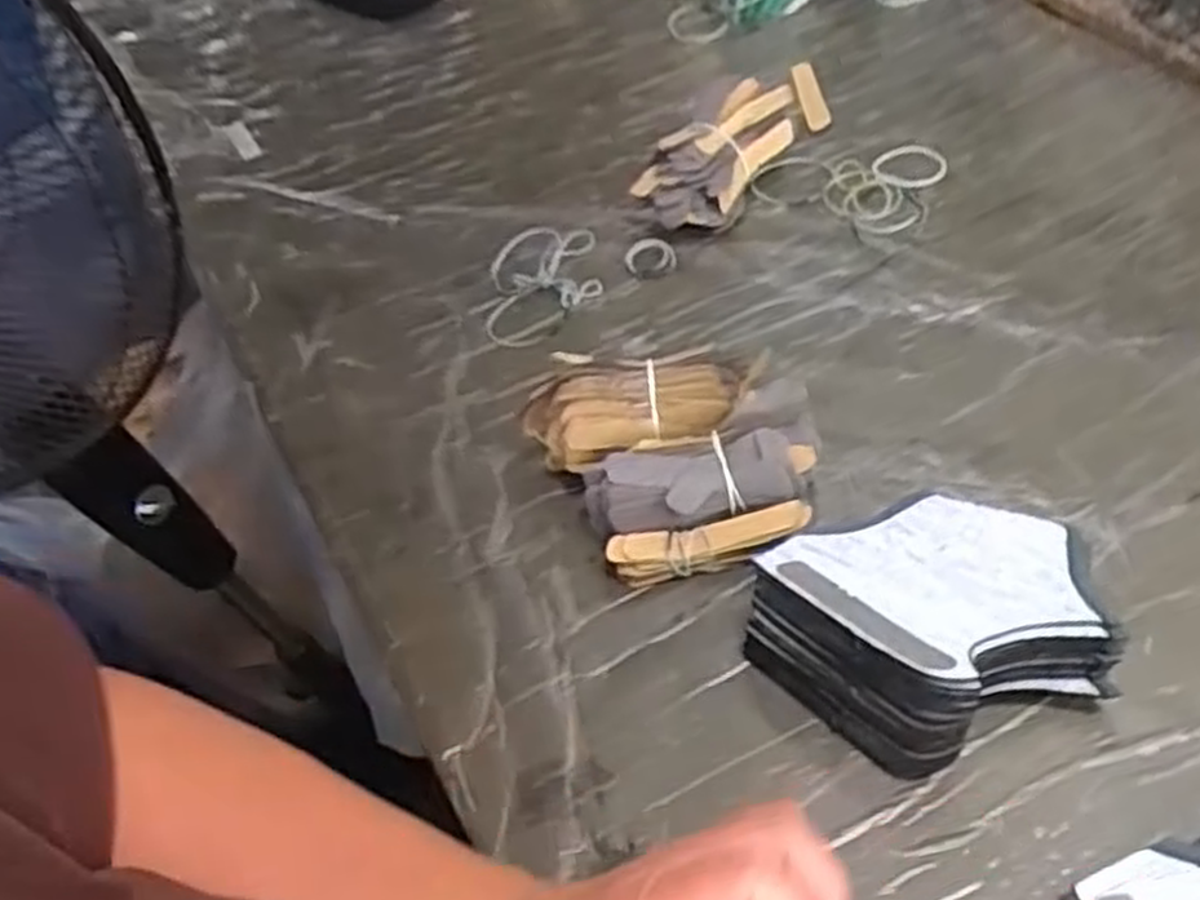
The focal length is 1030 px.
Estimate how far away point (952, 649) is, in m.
0.42
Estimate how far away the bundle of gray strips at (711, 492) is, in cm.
50.9
